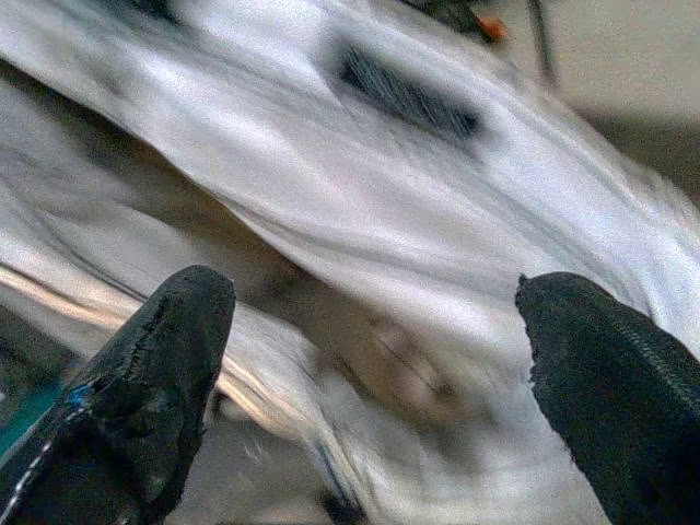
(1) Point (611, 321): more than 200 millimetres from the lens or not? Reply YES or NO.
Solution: NO.
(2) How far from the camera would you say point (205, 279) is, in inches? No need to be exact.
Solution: ~4 inches.
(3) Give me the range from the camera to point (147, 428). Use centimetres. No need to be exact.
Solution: ~6 centimetres.
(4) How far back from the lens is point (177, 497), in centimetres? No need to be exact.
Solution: ~7 centimetres.
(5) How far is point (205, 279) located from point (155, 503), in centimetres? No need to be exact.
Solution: ~4 centimetres.
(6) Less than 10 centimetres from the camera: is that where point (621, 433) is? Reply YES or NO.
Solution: YES.
